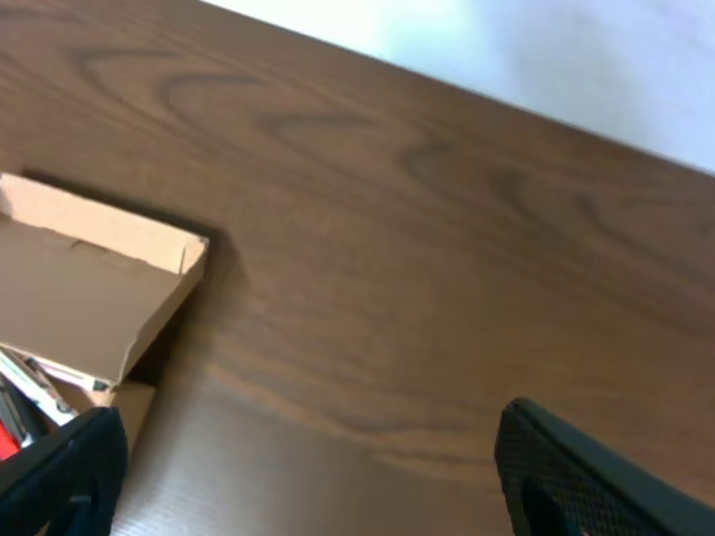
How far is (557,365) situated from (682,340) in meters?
0.117

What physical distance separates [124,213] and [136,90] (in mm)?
138

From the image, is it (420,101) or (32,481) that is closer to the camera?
(32,481)

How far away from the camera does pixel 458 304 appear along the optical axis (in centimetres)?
43.6

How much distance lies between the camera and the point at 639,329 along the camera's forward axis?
45.0 centimetres

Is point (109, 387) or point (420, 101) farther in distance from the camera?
point (420, 101)

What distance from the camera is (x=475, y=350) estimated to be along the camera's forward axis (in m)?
0.428

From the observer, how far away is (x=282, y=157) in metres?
0.446

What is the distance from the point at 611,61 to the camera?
0.396m

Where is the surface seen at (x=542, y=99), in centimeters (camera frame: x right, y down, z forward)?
(16.9, -15.6, 46.2)

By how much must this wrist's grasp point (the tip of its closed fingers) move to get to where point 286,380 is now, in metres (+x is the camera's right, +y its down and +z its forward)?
(-0.050, 0.060, 0.309)

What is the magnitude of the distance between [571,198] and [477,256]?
0.109 m

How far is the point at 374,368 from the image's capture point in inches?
16.32

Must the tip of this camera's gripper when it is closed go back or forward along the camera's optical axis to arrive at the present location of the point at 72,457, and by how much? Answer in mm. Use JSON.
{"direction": "back", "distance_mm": 23}

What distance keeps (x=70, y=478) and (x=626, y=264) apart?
0.487m

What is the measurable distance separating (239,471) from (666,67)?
457 millimetres

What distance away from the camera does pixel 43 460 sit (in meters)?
0.066

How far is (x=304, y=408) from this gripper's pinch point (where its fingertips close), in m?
0.319

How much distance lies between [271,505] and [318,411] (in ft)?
0.267

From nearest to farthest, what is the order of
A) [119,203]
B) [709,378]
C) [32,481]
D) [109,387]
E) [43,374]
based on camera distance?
1. [32,481]
2. [109,387]
3. [43,374]
4. [119,203]
5. [709,378]

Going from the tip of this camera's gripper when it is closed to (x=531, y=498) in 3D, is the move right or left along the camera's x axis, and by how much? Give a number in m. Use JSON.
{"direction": "right", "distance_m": 0.040}

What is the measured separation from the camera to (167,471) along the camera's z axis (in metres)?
0.376

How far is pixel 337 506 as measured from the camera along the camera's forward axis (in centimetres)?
38.7

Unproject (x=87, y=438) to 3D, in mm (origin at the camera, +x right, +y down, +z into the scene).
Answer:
(-45, 29, 77)

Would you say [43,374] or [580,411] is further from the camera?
[580,411]

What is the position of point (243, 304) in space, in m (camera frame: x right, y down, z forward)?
(-0.099, 0.032, 0.413)

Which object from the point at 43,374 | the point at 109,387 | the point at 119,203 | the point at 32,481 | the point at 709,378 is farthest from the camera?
the point at 709,378
